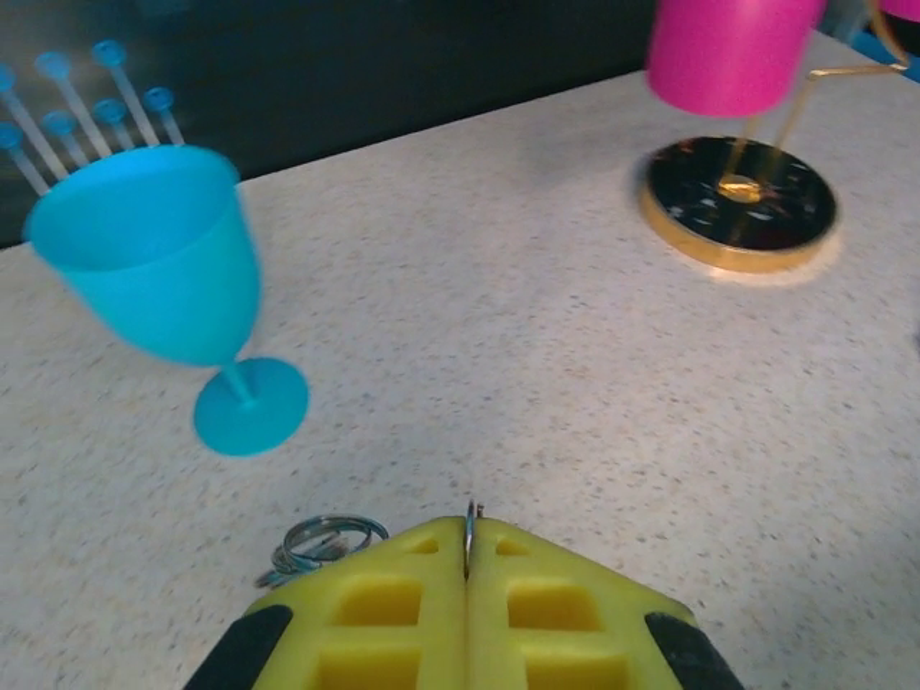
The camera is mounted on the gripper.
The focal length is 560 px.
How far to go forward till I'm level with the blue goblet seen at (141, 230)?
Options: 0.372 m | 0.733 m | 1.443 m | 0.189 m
0.189 m
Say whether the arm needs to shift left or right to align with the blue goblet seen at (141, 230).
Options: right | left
left
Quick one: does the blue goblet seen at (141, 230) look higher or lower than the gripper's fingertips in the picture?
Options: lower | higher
higher
